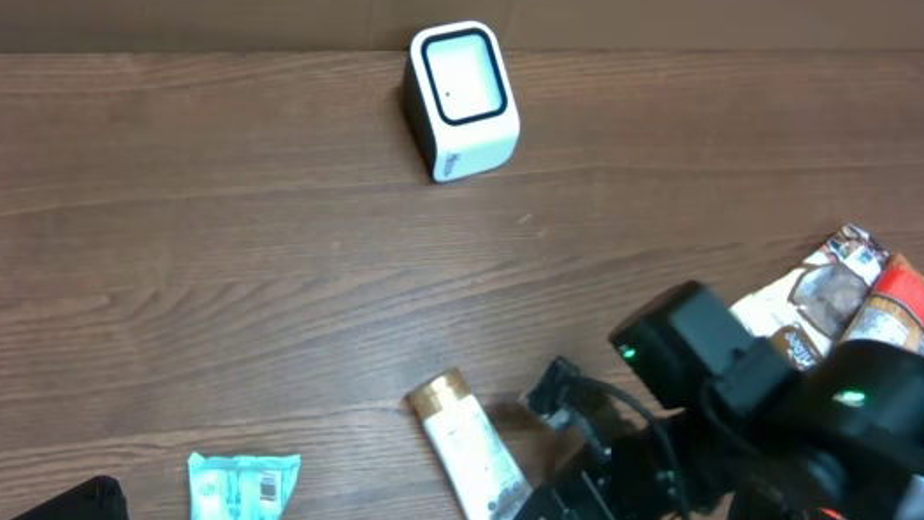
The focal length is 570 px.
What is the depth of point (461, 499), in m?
0.467
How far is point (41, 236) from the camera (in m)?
0.496
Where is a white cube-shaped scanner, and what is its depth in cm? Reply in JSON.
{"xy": [459, 104], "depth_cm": 52.9}
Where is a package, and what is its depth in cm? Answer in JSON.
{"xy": [241, 487], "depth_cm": 43.9}
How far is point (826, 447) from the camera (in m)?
0.264
